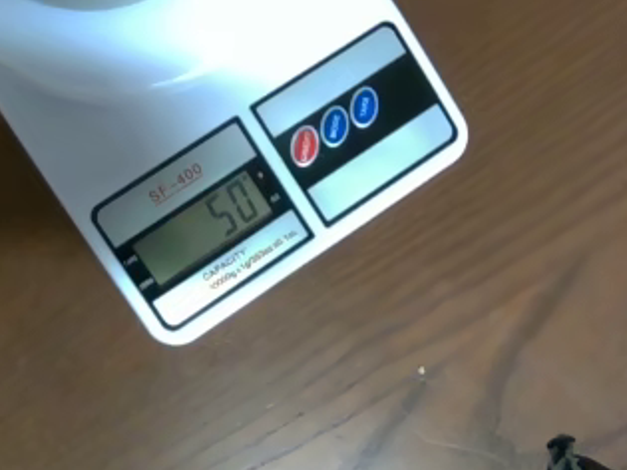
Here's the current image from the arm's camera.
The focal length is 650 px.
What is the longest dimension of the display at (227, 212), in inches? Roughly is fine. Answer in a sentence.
The estimate for the length of the display at (227, 212) is 2 inches.
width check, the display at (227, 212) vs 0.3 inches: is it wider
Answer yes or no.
yes
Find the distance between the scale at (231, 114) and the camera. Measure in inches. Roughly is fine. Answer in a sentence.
In camera coordinates, the scale at (231, 114) has a depth of 10 inches.
